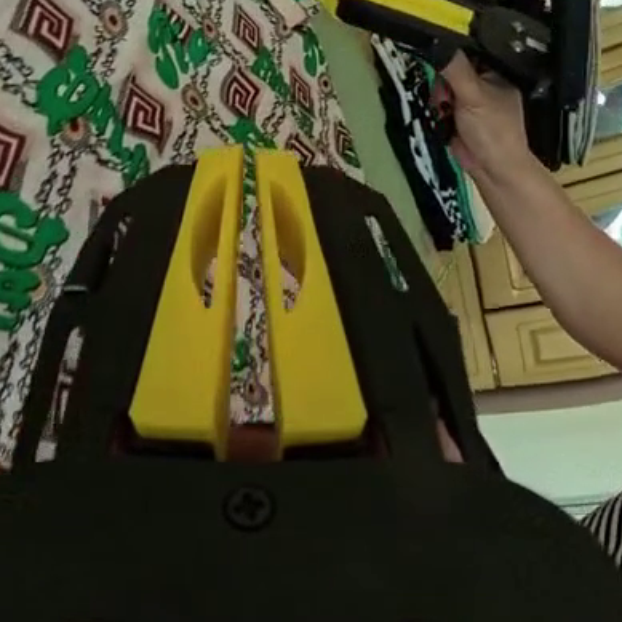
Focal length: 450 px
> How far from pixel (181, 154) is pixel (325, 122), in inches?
8.9 in
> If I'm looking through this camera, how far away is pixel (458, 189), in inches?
27.0 in
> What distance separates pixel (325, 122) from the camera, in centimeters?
46.0 cm
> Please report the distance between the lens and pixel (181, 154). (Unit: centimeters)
28.7 cm
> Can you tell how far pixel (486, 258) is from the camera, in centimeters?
164.1 cm
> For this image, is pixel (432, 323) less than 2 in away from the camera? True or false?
False
